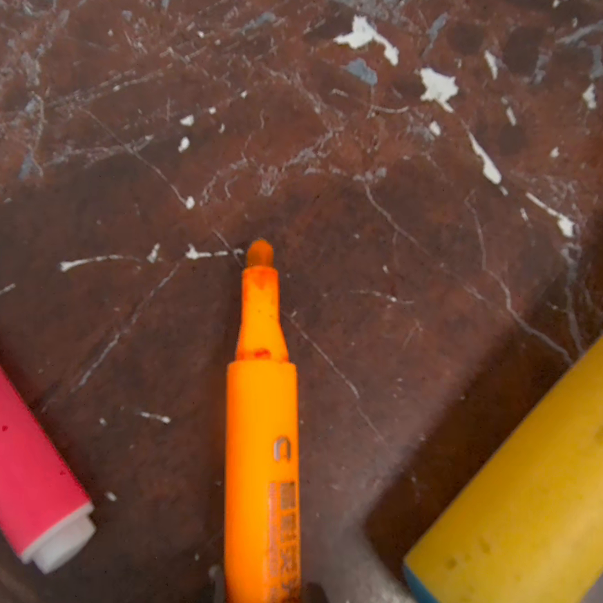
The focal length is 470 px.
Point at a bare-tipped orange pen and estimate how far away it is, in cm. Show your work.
Location: (260, 377)
Edge pixels: (225, 502), (297, 502)
Apparent span = 297 - 225 = 72 px
Actual span ~ 1.4 cm
Depth = focal length * actual span / apparent span = 470 * 1.4 / 72 = 9.1 cm
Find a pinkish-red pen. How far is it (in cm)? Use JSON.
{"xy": [25, 483], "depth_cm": 9.0}
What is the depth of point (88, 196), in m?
0.113
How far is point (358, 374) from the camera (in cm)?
10.9
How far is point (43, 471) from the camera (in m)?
0.092
